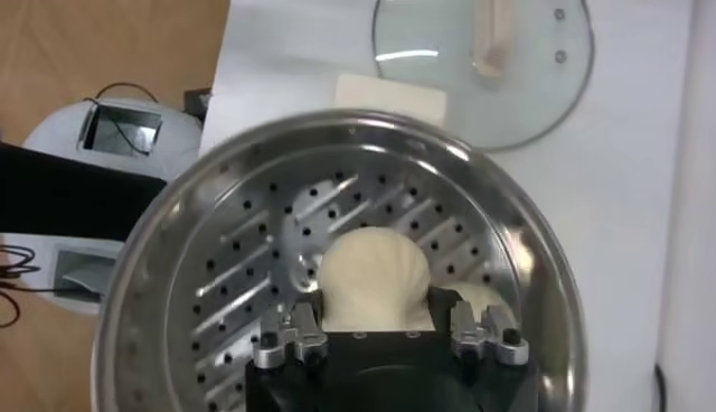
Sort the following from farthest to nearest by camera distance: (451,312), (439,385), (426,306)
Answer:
(426,306) > (451,312) > (439,385)

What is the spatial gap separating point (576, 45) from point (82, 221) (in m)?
0.95

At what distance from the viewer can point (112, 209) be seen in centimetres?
82.8

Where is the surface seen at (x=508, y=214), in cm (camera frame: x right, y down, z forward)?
(10.1, 0.1, 25.1)

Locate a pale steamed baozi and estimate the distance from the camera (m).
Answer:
(373, 269), 0.227 m

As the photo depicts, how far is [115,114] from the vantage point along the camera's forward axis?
99.4 centimetres

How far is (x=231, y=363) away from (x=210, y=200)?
126 millimetres

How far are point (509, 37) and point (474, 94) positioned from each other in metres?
0.07

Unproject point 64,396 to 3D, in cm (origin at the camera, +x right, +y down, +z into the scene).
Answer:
(-94.5, 58.6, 116.3)

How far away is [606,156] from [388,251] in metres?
0.38

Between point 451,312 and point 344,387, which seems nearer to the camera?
point 344,387

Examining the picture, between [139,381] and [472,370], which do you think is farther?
[139,381]

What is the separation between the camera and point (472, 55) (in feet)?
1.51

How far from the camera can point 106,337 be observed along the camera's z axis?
0.22 m

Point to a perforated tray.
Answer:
[241, 280]

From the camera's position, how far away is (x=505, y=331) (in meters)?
0.16

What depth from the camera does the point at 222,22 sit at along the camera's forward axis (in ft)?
3.97

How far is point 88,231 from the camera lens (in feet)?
2.65

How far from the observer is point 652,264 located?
0.45 metres
